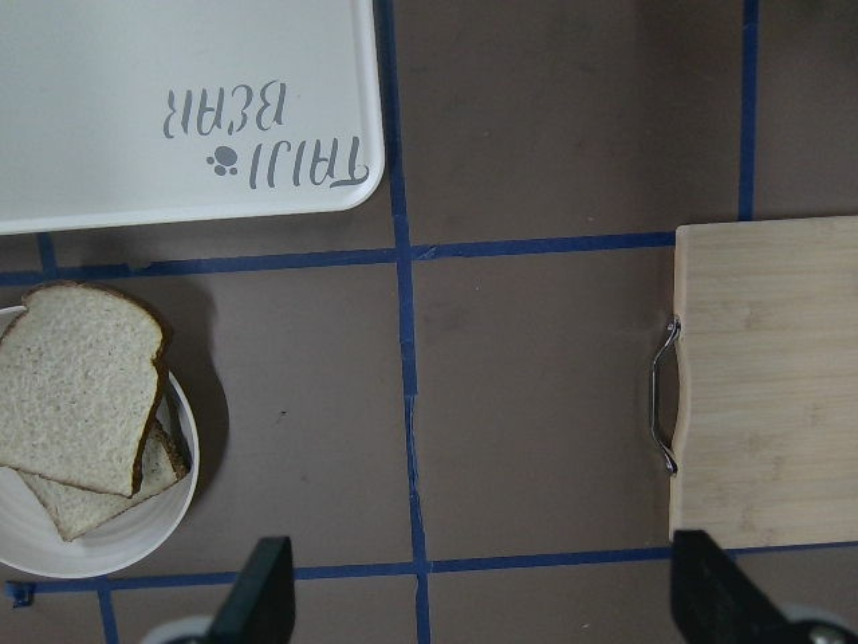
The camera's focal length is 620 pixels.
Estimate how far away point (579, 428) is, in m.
0.457
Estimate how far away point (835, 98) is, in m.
0.416
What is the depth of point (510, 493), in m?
0.466
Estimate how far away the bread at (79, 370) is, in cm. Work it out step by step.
Physical size: about 13.4 cm
Edge pixels: (53, 480), (99, 288)
Size in the image = sqrt((99 - 53)^2 + (480 - 288)^2) = 197 px
Depth = focal length * physical size / size in the image = 620 * 13.4 / 197 = 42.2 cm
